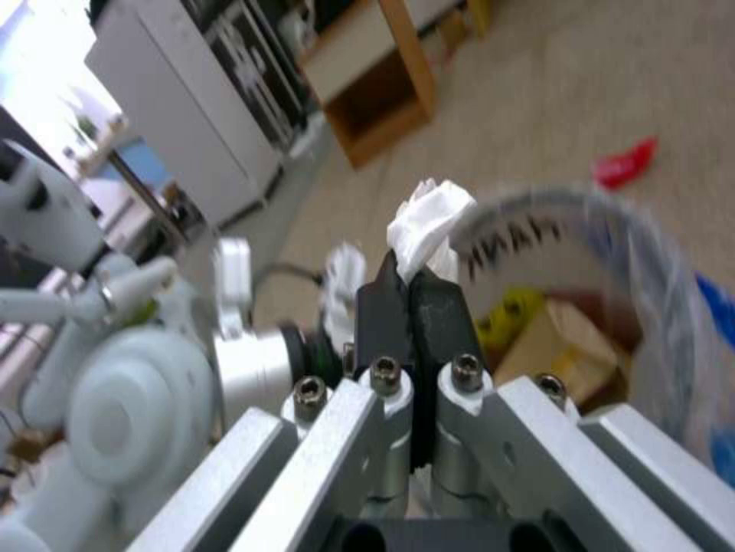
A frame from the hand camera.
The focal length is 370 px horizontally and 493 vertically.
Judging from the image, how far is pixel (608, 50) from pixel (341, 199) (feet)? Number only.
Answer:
3
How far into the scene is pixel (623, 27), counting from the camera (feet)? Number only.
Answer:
4
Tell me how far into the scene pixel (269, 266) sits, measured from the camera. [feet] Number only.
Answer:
6
